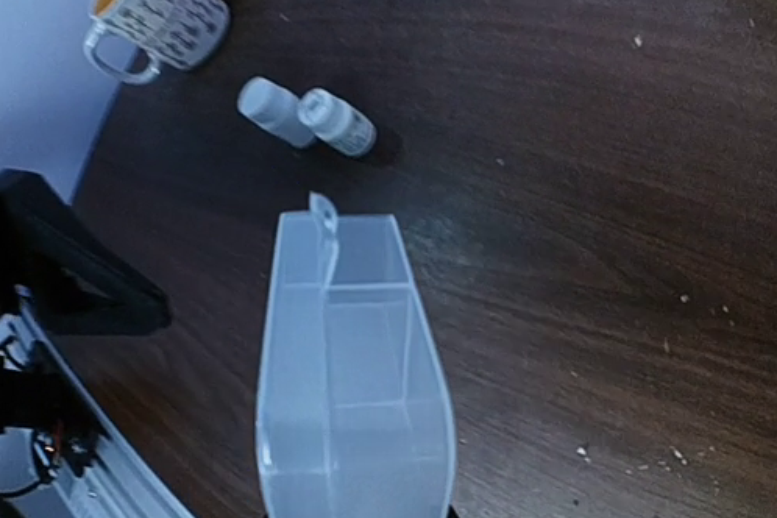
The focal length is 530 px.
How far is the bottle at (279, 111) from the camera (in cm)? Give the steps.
Actual span ≈ 3.1 cm
Endpoints: (268, 132), (291, 92)
Apparent span = sqrt((291 - 268)^2 + (132 - 92)^2) = 46 px
Depth = focal length * actual span / apparent span = 530 * 3.1 / 46 = 35.7 cm
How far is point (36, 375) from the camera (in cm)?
49.7
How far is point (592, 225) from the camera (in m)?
0.260
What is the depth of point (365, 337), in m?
0.077
